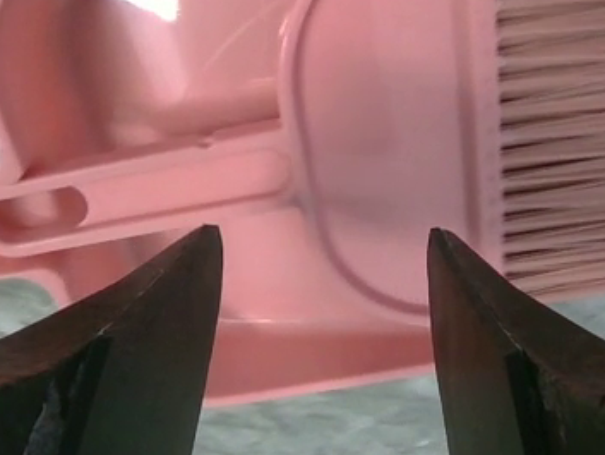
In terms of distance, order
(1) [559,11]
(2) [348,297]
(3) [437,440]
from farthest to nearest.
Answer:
(3) [437,440] → (2) [348,297] → (1) [559,11]

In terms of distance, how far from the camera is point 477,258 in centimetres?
12.3

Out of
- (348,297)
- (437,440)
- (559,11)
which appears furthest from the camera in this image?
(437,440)

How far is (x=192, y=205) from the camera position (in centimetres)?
17.3

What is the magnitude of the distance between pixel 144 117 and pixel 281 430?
4.98 inches

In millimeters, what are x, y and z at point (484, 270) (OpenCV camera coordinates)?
(31, 7, 116)

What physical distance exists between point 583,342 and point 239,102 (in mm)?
117

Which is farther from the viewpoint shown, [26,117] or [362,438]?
[362,438]

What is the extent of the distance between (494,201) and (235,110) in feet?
0.241

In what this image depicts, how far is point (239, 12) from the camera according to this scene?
164 mm

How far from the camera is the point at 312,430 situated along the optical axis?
0.248 m

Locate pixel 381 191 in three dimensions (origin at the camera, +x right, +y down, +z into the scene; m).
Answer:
(0.021, -0.010, 0.178)

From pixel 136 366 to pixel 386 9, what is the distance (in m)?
0.101

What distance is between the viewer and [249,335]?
218 mm

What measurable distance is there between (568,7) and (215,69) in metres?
0.090

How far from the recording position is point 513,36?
0.528 ft

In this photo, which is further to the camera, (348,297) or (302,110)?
(348,297)

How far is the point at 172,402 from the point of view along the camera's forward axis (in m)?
0.114

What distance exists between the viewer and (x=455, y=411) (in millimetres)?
110

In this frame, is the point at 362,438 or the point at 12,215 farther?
the point at 362,438

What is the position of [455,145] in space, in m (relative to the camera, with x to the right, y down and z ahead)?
(0.040, -0.022, 0.174)

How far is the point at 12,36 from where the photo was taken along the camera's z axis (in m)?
0.150

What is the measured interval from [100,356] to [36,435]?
0.017m
